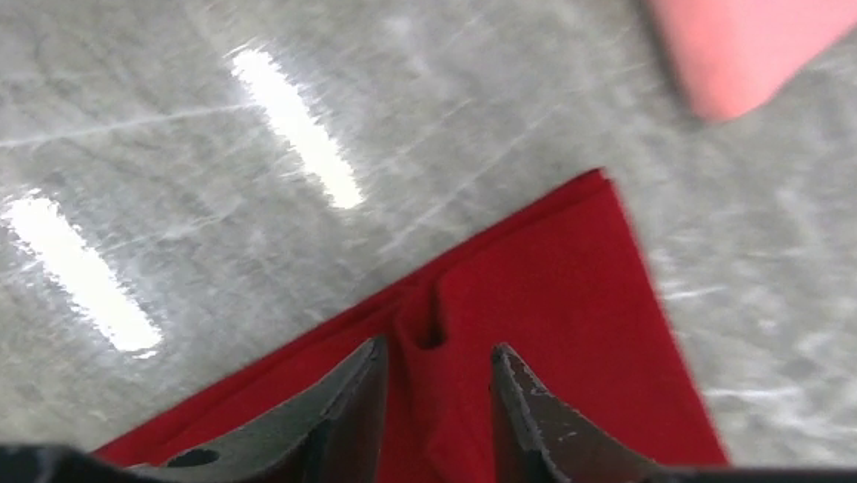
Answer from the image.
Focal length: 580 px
How far must you still advance to be level with the red cloth @ column 549, row 283? Roughly 0.062m.
